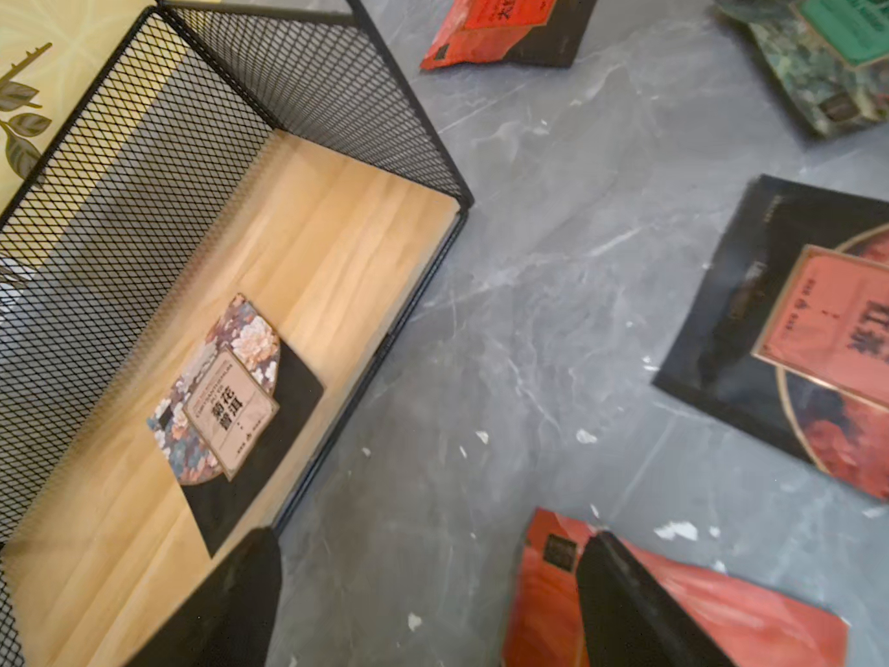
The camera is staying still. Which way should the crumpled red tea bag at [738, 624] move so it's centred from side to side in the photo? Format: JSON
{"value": "left"}
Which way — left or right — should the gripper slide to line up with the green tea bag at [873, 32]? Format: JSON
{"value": "right"}
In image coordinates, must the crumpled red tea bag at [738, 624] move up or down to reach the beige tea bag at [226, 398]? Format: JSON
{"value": "up"}
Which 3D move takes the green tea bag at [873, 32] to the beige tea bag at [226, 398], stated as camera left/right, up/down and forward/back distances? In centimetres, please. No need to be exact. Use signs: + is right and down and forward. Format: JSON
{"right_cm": -25, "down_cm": 13, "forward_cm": 6}
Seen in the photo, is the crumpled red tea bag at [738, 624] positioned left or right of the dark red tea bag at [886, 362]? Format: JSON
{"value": "left"}
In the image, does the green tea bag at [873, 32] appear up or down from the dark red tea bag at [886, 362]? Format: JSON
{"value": "up"}
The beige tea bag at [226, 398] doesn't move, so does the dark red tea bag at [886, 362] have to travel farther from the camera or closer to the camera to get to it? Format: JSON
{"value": "farther"}
